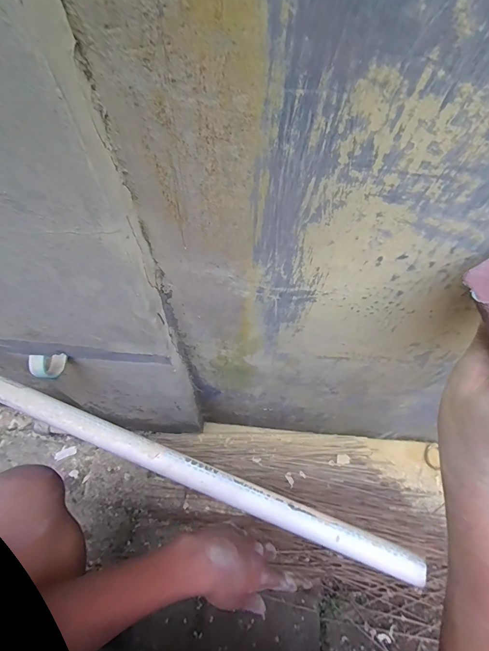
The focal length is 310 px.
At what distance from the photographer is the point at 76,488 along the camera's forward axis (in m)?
0.665

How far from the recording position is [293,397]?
1.710 ft

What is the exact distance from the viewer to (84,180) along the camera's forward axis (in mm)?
148

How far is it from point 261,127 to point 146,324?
0.188m

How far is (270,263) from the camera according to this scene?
234mm

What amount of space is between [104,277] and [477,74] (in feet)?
0.761

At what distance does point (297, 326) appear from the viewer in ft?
1.031

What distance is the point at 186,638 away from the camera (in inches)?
23.00

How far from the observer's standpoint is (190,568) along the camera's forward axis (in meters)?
0.344

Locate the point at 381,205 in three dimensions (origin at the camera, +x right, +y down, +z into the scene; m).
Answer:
(0.082, -0.073, 0.178)

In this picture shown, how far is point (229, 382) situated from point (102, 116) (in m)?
0.384

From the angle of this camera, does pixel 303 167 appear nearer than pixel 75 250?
Yes

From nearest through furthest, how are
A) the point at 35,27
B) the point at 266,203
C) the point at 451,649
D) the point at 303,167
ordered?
1. the point at 35,27
2. the point at 303,167
3. the point at 266,203
4. the point at 451,649

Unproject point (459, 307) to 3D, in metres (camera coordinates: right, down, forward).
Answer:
(0.182, -0.019, 0.259)

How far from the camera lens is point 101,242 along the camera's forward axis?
0.189 m

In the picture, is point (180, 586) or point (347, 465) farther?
point (347, 465)

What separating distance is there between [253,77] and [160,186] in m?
0.081

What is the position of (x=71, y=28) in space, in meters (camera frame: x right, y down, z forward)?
(-0.068, -0.118, 0.112)

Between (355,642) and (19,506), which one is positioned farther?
(355,642)

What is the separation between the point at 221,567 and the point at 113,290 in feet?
1.013

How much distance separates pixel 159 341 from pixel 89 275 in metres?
0.104

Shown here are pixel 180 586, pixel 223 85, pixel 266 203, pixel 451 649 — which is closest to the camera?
pixel 223 85

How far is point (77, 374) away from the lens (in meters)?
0.423
